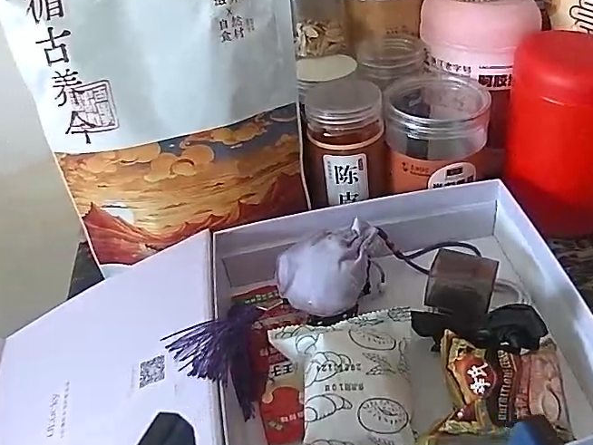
the lilac cloth pouch located at (316, 277) ↔ the white rectangular cardboard box located at (588, 354) distance: 18.0 cm
the lilac cloth pouch located at (316, 277) width estimate: 6.6 cm
